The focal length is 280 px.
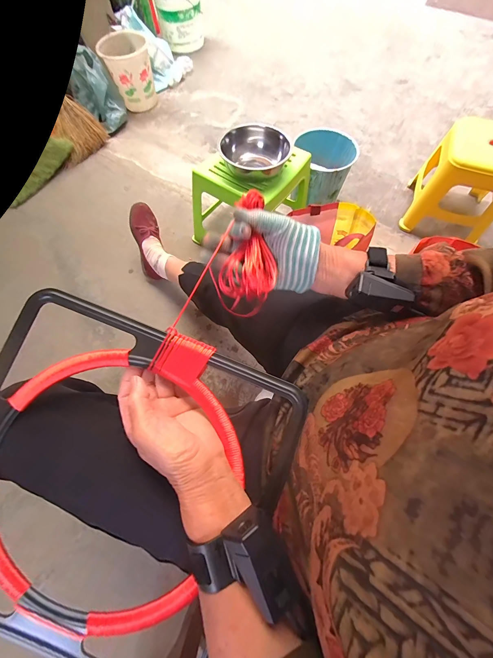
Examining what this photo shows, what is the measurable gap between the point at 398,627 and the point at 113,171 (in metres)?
1.498

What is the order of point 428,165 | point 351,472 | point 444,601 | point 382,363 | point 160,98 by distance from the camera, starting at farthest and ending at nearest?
point 160,98
point 428,165
point 382,363
point 351,472
point 444,601

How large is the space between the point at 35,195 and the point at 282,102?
1267 millimetres

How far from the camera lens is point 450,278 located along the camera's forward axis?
0.310 metres

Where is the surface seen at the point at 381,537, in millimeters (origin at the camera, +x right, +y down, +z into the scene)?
(72, 111, 148)

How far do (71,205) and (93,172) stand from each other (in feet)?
0.630

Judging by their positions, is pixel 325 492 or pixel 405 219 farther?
pixel 405 219

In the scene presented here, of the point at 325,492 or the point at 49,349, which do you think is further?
the point at 49,349

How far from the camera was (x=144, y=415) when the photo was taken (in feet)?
0.854

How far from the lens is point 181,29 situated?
59.08 inches

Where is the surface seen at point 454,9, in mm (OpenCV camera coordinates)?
(1196, -1837, 1588)

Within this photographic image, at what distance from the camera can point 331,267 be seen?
1.168ft

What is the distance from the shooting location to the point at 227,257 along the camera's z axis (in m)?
0.353

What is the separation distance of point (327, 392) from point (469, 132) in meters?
1.055

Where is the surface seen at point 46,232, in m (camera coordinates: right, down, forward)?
(-0.781, -0.376, 1.077)

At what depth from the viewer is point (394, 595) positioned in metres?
0.131

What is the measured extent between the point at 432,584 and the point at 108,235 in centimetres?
125.6

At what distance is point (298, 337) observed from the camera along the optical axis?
1.361ft

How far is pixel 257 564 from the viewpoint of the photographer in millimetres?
197

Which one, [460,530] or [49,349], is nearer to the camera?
[460,530]

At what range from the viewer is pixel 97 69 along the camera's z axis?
3.902 feet

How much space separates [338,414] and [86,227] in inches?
48.39

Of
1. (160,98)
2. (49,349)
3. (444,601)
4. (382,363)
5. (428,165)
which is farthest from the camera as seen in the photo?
(160,98)
